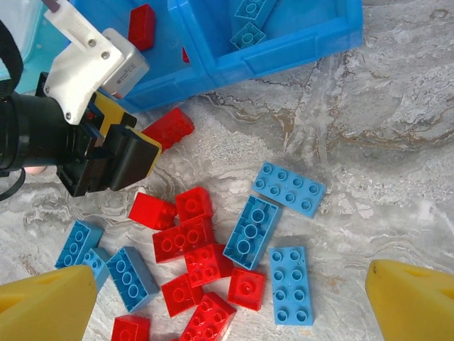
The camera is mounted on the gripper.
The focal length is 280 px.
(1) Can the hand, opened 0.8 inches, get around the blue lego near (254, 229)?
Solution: No.
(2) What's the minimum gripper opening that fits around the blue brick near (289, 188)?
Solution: 1.3 inches.
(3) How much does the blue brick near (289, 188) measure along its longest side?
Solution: 2.5 inches.
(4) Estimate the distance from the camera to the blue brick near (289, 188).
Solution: 10.3 inches.
